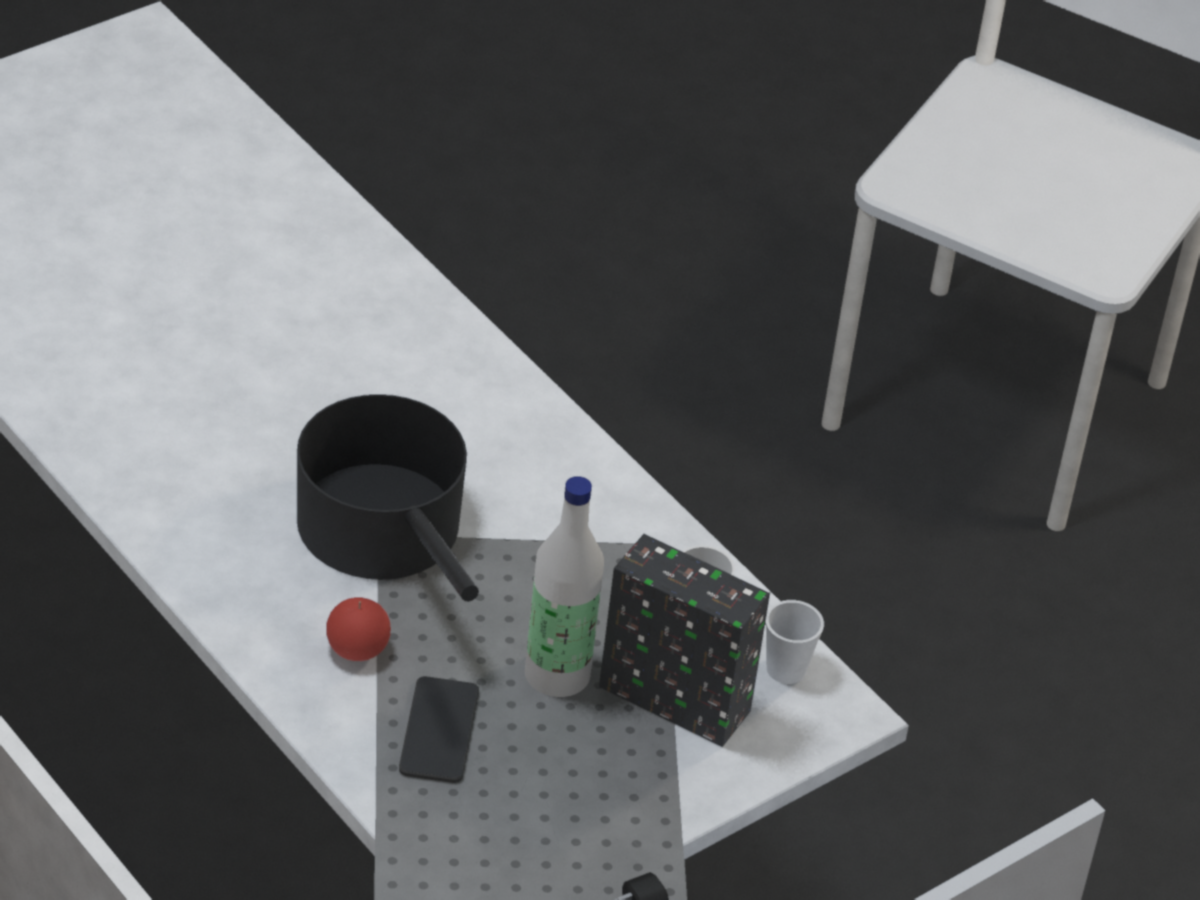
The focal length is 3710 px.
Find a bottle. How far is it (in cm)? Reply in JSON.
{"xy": [565, 599], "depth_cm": 412.8}
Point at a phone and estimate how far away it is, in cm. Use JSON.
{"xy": [439, 729], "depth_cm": 417.5}
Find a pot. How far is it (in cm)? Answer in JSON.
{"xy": [382, 489], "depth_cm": 445.3}
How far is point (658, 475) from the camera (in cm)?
553.3
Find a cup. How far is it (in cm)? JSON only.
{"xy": [791, 639], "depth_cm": 429.9}
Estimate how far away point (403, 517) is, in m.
4.28
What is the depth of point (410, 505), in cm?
443.7
